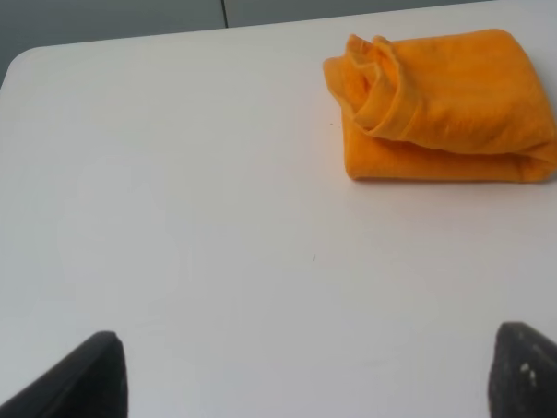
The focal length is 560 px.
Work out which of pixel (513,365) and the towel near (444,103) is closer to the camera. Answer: pixel (513,365)
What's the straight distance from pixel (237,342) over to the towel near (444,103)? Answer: about 24.5 cm
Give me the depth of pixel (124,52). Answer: about 64.5 cm
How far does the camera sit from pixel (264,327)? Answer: about 41.5 cm
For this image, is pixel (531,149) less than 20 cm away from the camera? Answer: nope
